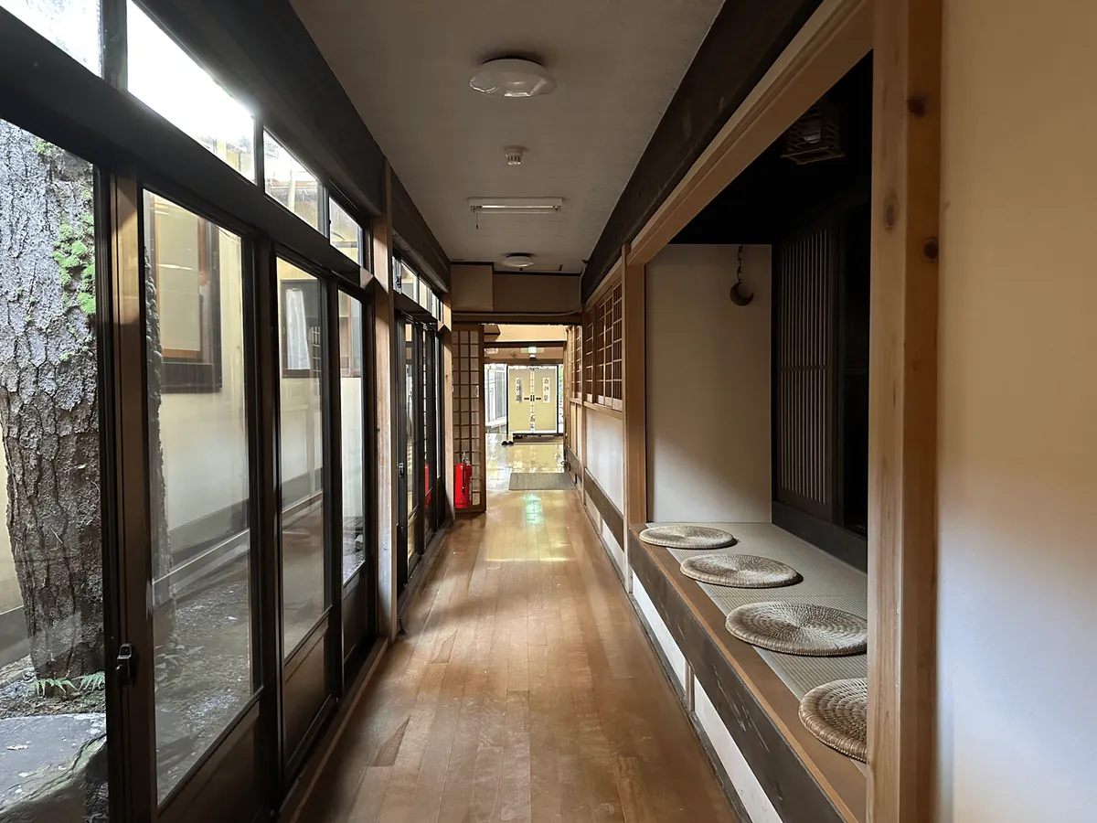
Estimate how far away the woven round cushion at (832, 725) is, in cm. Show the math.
Edge pixels: (863, 677), (863, 763)
Actual size ≈ 21.1 cm
Apparent size = 763 − 677 = 86 px
Focal length ≈ 680 px
Distance = focal length × actual size ÷ apparent size = 680 × 21.1 ÷ 86 = 166.8 cm
